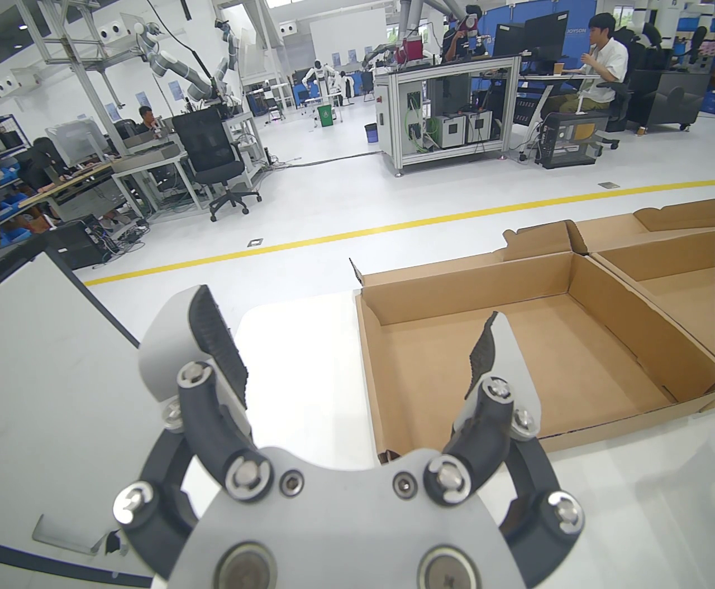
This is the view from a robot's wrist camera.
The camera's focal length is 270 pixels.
In camera coordinates, pixel column 108, row 57 has a depth of 2.7 m.
The range from the camera to pixel column 465, row 209 is 2.1 m.
distance from pixel column 500, row 29 to pixel column 465, row 209 is roughly 2.2 m
Pixel column 562, row 115 is at a depth of 2.2 m.
Between pixel column 432, row 101 and pixel column 544, row 515, the one closer to the camera is pixel column 544, row 515.
